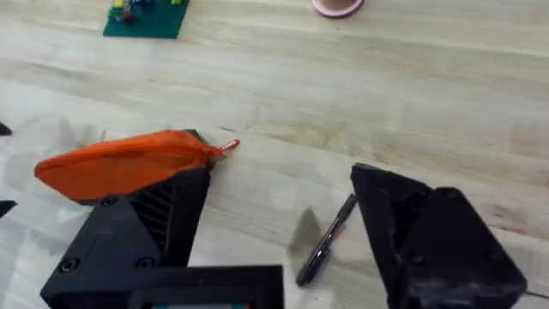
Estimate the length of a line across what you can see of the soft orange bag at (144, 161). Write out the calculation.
Actual size: about 26.5 cm
Opposite edges: (43, 181), (237, 144)
Size in the image = sqrt((237 - 43)^2 + (181 - 144)^2) = 197 px
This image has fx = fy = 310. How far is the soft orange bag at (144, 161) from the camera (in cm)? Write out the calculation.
Depth = focal length * actual size / size in the image = 310 * 26.5 / 197 = 41.7 cm
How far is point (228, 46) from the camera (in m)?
0.517
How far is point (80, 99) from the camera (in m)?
0.560
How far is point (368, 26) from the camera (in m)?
0.468
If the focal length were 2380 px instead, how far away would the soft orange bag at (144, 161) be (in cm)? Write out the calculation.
Depth = focal length * actual size / size in the image = 2380 * 26.5 / 197 = 320.2 cm
